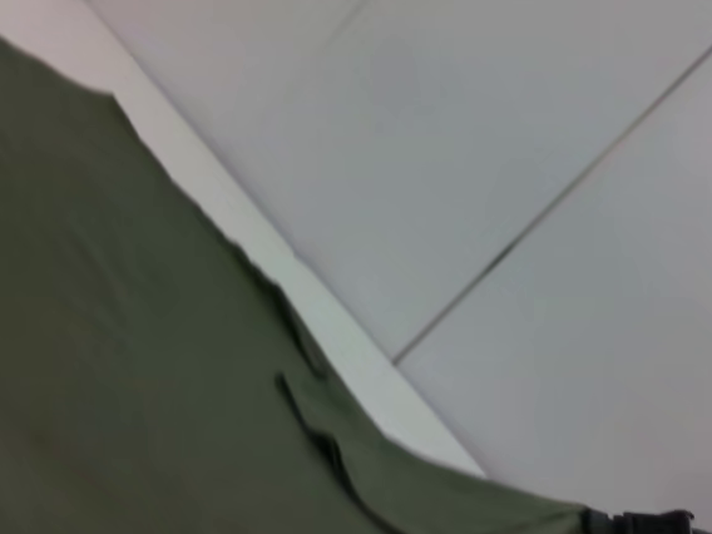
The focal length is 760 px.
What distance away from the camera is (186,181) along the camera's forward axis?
2.779 ft

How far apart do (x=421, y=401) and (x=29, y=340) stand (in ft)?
1.987

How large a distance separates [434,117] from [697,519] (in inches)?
22.12

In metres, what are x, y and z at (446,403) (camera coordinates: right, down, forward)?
(0.110, 0.165, 0.921)

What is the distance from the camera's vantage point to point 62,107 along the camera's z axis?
676mm

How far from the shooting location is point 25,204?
1.543 ft

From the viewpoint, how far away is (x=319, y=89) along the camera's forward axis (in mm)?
1065

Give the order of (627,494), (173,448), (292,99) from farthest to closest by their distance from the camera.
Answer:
(292,99), (627,494), (173,448)

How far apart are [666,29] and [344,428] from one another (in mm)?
632

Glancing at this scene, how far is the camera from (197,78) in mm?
1140

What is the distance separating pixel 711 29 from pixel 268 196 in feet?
1.917

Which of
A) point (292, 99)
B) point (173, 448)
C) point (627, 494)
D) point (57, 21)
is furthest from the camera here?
point (292, 99)

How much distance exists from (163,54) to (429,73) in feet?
1.385

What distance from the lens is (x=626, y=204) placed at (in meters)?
0.883

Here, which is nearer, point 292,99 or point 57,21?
point 57,21

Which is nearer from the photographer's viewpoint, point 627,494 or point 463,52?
point 627,494

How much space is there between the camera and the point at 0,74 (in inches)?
24.53

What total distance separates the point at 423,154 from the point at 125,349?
63.1 cm

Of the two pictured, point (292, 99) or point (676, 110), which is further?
point (292, 99)

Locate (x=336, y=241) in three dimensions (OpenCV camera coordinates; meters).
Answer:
(-0.026, -0.034, 1.014)

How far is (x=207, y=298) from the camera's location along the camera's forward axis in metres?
0.581

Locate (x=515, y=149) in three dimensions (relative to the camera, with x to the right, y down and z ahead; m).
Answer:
(0.197, -0.145, 0.944)

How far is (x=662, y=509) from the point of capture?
818 mm
